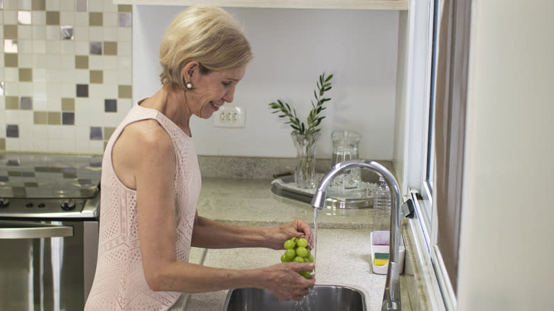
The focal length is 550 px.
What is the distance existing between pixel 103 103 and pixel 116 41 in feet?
0.96

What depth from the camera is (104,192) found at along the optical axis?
45.9 inches

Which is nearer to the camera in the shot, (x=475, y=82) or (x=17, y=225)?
(x=475, y=82)

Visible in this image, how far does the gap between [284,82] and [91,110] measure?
3.00ft

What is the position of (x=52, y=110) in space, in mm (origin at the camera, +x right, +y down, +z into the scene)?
(-1056, -212, 2580)

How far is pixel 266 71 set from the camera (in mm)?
2486

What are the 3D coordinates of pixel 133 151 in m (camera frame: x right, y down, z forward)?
(-0.27, -0.01, 1.05)

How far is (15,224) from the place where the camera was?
186 centimetres

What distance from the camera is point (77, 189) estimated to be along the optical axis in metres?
2.00

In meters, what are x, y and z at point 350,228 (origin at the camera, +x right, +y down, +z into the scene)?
(0.25, 0.25, 1.90)

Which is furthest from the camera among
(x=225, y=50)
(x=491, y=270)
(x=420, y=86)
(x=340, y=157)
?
(x=340, y=157)

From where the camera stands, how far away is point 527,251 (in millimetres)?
424

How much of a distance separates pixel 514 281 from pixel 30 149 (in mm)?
2553

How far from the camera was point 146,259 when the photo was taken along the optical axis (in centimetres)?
104

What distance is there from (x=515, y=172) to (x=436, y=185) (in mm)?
623

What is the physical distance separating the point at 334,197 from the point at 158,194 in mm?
1167

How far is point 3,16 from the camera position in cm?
254

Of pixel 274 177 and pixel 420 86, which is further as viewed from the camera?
pixel 274 177

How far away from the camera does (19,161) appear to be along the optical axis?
2426 mm

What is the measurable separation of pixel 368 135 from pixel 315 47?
1.53ft

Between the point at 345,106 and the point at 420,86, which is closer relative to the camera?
the point at 420,86

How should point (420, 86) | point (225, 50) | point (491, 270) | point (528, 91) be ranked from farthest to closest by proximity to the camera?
point (420, 86) > point (225, 50) > point (491, 270) > point (528, 91)

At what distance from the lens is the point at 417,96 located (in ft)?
5.62
